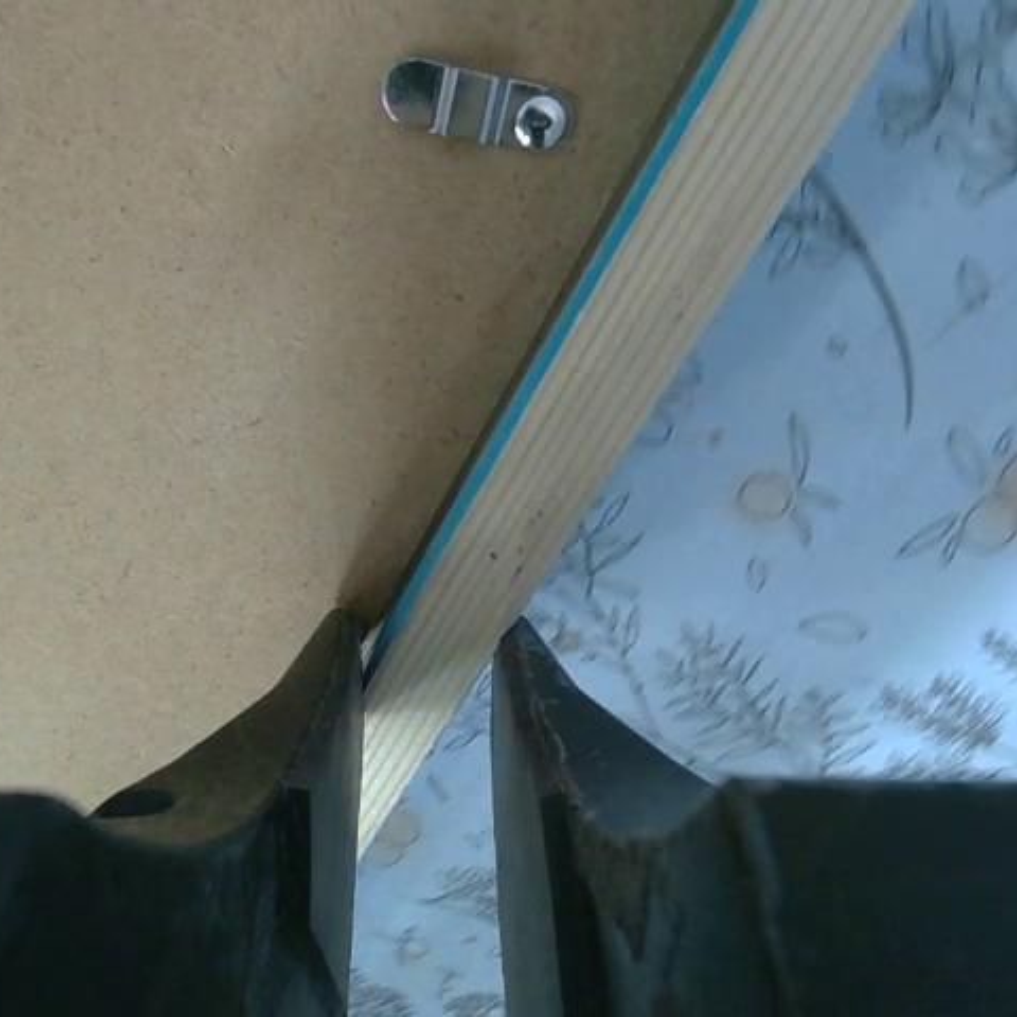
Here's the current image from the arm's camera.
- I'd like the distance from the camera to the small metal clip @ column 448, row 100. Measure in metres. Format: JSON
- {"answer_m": 0.105}
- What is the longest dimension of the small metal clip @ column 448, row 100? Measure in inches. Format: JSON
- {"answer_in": 0.9}
